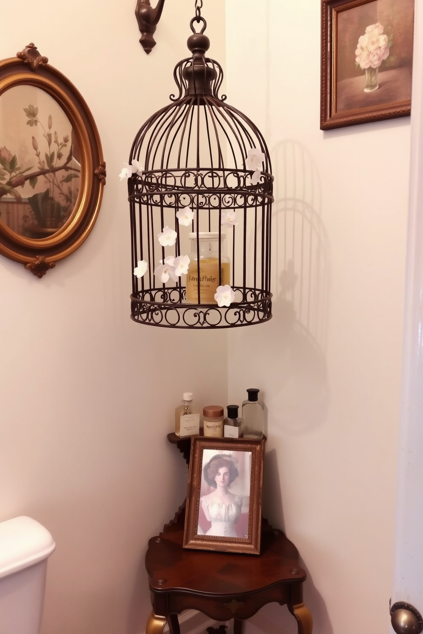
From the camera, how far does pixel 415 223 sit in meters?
0.62

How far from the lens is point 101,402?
1210mm

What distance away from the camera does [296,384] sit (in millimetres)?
1281

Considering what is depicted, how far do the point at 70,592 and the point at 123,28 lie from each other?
1349mm

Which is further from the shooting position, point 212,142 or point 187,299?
point 212,142

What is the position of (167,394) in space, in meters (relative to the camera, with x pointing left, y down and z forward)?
(0.12, 0.21, 1.35)

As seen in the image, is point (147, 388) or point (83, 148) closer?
point (83, 148)

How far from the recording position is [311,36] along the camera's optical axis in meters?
1.15

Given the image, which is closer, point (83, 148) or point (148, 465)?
point (83, 148)

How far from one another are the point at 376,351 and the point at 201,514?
61cm

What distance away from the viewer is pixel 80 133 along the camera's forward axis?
1.10 meters

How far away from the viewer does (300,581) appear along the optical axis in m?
1.14

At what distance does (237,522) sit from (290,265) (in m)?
0.67

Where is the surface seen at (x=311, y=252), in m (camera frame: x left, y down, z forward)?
(-0.24, -0.16, 1.21)

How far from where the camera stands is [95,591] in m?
1.23

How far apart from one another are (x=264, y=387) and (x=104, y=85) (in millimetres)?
869

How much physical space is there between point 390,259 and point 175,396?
68 centimetres

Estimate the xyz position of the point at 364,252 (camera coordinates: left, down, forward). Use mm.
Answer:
(-339, -143, 1095)

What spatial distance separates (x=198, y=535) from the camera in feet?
4.11

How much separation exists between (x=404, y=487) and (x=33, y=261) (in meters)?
0.82

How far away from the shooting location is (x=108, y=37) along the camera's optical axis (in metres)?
1.14
